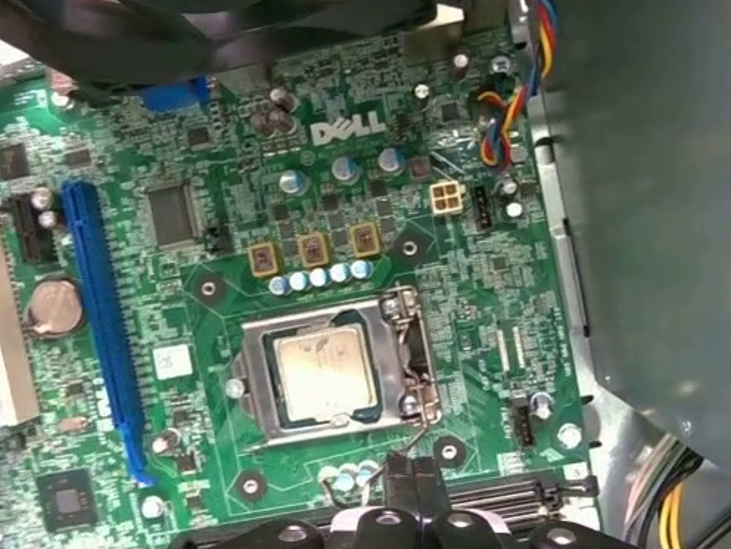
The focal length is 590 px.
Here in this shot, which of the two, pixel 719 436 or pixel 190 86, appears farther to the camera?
pixel 190 86

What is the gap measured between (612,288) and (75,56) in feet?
0.525

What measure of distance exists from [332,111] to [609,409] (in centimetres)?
15.0

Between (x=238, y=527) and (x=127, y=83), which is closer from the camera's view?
(x=127, y=83)

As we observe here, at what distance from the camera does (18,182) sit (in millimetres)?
224

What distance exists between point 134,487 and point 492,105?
19.4 cm

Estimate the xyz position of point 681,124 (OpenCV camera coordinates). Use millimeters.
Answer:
(63, -30, 114)

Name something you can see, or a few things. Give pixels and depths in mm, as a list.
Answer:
- cpu (323, 377): 207 mm

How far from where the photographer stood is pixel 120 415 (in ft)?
0.690

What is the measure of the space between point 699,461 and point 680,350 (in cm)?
7.4

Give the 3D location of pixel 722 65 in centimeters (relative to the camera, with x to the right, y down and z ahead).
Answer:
(5.9, -3.5, 9.5)

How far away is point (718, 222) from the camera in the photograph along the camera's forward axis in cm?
10.6

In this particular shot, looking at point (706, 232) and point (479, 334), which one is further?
point (479, 334)

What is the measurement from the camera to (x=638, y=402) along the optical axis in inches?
6.68

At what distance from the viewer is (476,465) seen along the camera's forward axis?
0.209 metres

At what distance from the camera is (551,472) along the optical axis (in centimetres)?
20.4

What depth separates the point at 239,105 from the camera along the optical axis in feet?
0.712

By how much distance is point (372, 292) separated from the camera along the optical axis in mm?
211
